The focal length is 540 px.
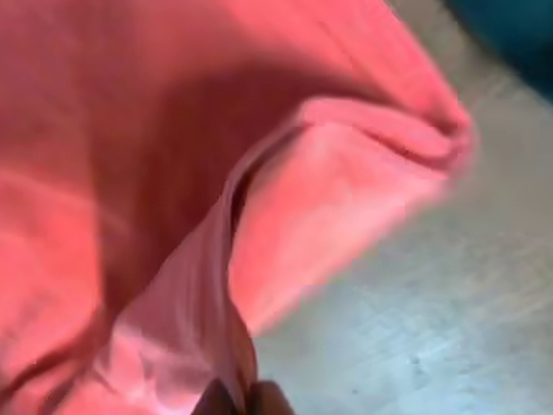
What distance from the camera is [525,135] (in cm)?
12.8

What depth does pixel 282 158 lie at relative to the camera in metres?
0.142

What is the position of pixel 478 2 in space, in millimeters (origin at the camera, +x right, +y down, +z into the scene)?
(41, -42, 112)

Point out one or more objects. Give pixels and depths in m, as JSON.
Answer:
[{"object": "shirt", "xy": [50, 130], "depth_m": 0.174}]

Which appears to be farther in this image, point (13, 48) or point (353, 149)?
point (13, 48)

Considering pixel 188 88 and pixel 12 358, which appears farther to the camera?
pixel 12 358

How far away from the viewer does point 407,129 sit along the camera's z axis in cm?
13.2

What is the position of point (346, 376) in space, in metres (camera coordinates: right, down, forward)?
(0.026, 0.063, 0.201)

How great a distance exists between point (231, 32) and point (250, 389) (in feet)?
0.291

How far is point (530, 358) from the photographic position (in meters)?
0.166

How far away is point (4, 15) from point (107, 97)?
3.8 centimetres

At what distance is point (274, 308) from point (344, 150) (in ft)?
0.241

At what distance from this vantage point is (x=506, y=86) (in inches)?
4.82

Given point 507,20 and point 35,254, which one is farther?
point 35,254

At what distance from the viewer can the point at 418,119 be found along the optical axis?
131 mm

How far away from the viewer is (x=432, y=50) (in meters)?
0.123

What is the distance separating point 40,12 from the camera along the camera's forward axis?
14.8 centimetres

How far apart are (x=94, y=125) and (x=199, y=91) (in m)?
0.042
